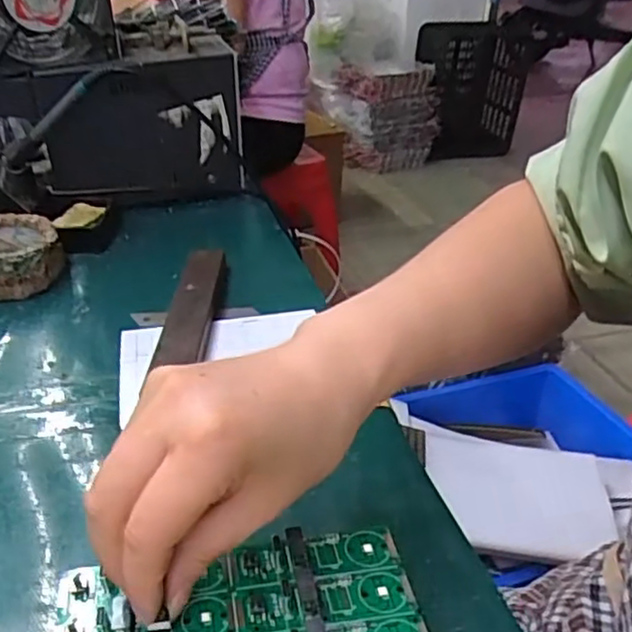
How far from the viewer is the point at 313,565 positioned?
26.7 cm

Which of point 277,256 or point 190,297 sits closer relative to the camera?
point 190,297

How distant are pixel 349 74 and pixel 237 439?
2.674 meters

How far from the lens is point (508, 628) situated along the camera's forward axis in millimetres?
294

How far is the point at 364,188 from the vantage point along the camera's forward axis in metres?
2.639

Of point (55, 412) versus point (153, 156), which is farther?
point (153, 156)

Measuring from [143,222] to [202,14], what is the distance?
437 millimetres

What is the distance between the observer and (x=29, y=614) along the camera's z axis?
0.944 feet

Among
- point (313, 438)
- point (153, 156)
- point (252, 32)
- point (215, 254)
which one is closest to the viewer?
point (313, 438)

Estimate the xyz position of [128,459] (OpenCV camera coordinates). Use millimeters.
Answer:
(-64, 48, 220)

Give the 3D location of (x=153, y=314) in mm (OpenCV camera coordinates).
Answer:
(-124, -1, 506)

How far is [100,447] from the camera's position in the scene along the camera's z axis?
0.384 meters

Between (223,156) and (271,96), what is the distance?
2.544 ft

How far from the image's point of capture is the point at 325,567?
26.7 centimetres

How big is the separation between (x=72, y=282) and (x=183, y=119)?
193mm

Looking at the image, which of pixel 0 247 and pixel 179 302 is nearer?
pixel 179 302

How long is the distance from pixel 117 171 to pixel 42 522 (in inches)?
15.55

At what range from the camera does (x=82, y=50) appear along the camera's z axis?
1.933 ft

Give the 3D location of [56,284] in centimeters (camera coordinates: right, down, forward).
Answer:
(-21.1, -2.5, 53.5)

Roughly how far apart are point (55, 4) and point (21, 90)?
7.5 cm

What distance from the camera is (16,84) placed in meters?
0.575

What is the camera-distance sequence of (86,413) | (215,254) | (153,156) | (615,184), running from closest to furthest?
(615,184) → (86,413) → (215,254) → (153,156)

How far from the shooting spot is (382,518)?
1.139 feet
